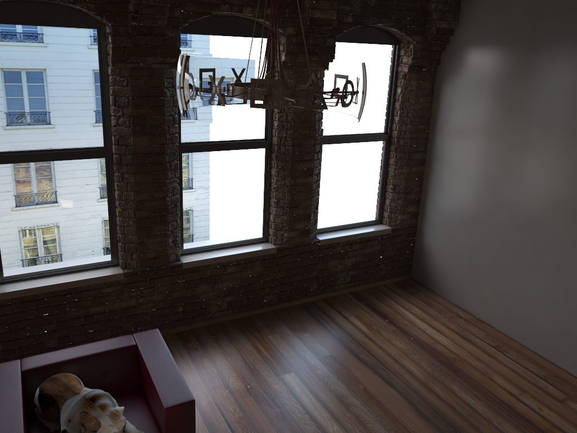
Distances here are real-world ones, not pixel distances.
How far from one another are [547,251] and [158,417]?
3474 millimetres

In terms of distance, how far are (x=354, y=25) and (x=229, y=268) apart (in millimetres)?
2567

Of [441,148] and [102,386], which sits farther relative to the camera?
[441,148]

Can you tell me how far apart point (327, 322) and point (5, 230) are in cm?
297

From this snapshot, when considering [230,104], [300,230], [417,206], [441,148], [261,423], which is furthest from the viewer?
[417,206]

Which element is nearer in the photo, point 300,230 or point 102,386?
point 102,386

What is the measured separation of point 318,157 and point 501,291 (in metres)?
2.22

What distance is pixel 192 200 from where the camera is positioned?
15.0ft

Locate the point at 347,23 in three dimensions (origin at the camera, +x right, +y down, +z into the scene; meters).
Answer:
(0.54, -1.57, 4.61)

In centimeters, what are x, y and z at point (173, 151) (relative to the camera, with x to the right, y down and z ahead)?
(-98, -35, 424)

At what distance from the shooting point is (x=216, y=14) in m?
4.12

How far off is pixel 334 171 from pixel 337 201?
0.35 meters

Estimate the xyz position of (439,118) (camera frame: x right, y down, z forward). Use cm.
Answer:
(163, -80, 537)

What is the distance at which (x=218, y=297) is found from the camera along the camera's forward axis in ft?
15.7

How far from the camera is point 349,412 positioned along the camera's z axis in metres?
3.73

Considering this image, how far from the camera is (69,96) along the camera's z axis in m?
3.88

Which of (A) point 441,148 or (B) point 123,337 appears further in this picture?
(A) point 441,148

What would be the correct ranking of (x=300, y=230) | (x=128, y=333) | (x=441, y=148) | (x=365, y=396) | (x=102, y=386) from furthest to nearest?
1. (x=441, y=148)
2. (x=300, y=230)
3. (x=128, y=333)
4. (x=365, y=396)
5. (x=102, y=386)

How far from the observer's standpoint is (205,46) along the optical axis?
14.0 ft

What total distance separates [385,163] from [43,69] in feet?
11.4

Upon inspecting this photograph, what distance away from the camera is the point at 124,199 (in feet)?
13.6

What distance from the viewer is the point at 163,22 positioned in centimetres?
375

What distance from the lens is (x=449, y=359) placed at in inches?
174
